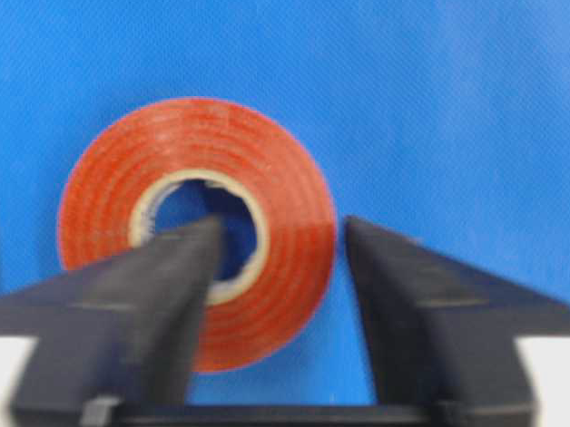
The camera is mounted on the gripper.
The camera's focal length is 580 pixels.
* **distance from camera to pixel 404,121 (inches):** 6.7
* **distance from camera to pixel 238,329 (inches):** 6.0
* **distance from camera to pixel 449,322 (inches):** 3.6
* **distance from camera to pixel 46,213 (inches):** 6.6
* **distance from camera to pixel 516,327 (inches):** 3.5
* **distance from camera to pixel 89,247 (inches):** 5.9
